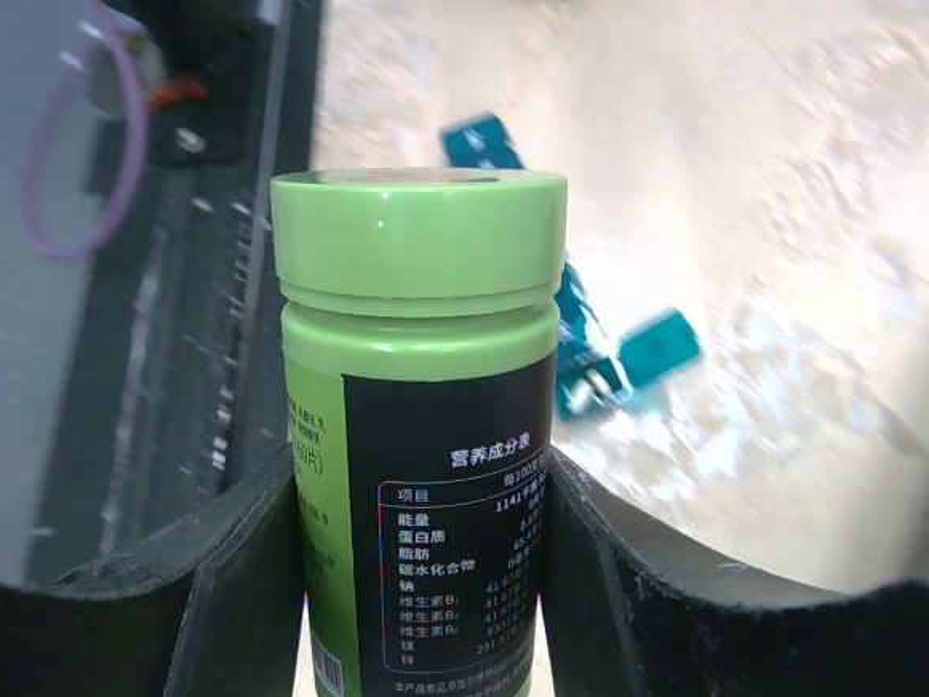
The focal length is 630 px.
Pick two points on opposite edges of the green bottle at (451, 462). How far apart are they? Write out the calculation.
True size: about 4.4 cm
Opposite edges: (295, 462), (544, 462)
Size in the image = 544 - 295 = 249 px
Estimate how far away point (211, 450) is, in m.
0.371
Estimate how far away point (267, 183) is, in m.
0.434
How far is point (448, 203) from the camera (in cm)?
8.5
